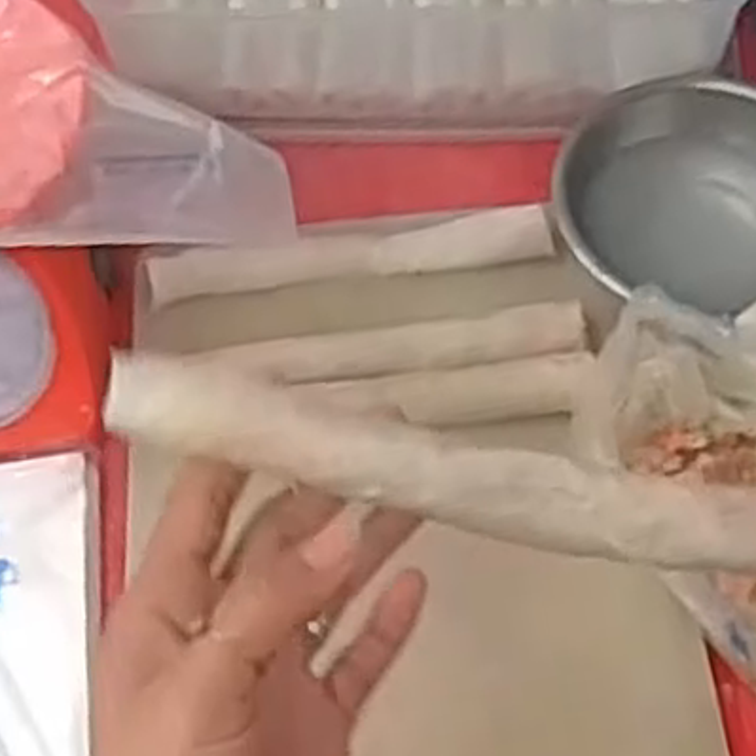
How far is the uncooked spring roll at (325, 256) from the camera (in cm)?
72.6
